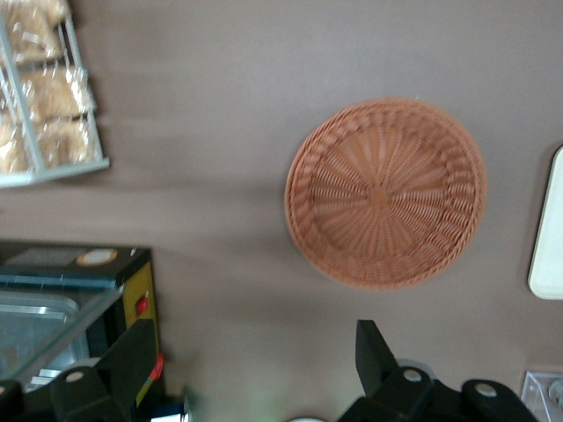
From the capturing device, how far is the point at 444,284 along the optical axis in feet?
1.949

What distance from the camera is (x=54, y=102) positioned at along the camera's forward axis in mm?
512

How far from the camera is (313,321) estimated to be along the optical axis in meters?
0.636

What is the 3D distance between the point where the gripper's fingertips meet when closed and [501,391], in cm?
10.1

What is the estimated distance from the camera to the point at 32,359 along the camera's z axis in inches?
13.75

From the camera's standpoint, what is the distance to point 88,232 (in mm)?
624

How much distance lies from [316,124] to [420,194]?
201 millimetres

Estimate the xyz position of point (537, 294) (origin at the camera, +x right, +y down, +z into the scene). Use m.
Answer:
(0.432, 0.136, 0.579)

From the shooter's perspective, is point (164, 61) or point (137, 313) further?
point (137, 313)

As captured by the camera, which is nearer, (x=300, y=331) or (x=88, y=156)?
(x=88, y=156)

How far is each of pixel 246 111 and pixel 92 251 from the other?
363 millimetres

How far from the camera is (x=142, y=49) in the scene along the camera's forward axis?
0.530 m

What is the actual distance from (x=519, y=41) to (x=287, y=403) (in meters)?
0.743

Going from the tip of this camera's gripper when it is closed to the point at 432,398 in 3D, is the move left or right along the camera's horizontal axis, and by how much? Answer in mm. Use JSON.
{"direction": "right", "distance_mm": 55}

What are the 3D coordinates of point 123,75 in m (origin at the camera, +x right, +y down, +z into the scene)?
(-0.257, -0.225, 0.543)

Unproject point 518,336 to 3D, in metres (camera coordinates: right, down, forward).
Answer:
(0.422, 0.217, 0.610)

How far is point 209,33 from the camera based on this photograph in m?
0.516

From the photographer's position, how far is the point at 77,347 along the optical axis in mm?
533

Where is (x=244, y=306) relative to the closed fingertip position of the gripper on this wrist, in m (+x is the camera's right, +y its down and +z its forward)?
(-0.061, 0.118, 0.476)

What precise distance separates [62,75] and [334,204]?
461 mm

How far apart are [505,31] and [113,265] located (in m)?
0.678

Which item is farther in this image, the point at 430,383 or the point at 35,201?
the point at 35,201

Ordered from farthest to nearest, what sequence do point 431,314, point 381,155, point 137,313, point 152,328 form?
point 431,314 → point 137,313 → point 381,155 → point 152,328

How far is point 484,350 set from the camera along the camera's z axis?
24.54 inches

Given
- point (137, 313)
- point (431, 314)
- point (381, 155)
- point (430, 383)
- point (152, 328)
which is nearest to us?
point (430, 383)

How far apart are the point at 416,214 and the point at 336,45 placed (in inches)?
11.48

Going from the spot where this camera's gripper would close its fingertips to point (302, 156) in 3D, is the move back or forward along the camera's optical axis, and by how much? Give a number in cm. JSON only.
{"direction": "forward", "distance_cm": 33.6}
